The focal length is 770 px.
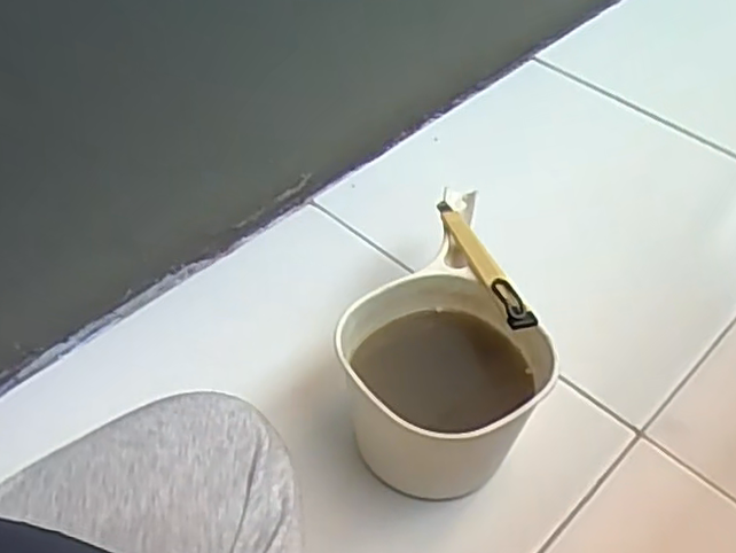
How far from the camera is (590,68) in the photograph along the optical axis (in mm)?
1227

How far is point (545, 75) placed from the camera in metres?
1.029

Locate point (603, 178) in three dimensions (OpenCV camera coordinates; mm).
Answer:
(298, -124, 975)

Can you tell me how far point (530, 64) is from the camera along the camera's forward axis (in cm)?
102.2

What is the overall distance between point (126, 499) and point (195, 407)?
77 millimetres

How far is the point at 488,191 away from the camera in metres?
1.000

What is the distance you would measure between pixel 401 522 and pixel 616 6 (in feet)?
2.899

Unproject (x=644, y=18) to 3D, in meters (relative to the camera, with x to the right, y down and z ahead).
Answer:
(0.425, -0.395, 1.186)

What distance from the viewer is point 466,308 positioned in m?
0.613

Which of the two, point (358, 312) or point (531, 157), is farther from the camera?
point (531, 157)

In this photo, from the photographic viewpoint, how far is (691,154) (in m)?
0.933

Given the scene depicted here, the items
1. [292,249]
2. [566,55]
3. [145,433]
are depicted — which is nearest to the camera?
[145,433]

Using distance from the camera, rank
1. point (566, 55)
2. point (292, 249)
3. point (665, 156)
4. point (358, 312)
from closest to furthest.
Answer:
point (358, 312) < point (292, 249) < point (665, 156) < point (566, 55)

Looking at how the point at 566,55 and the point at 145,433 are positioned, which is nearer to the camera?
the point at 145,433

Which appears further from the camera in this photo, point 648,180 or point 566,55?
point 566,55

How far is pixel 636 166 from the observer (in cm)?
95.6

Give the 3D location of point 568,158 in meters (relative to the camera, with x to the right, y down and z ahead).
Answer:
(0.251, -0.147, 0.969)

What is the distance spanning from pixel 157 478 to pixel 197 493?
2.4 centimetres

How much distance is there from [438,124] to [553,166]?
16.5cm

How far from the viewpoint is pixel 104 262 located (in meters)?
0.655

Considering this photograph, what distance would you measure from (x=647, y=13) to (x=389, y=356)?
82.7cm

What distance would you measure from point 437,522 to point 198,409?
0.712 feet

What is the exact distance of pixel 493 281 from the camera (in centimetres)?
58.4
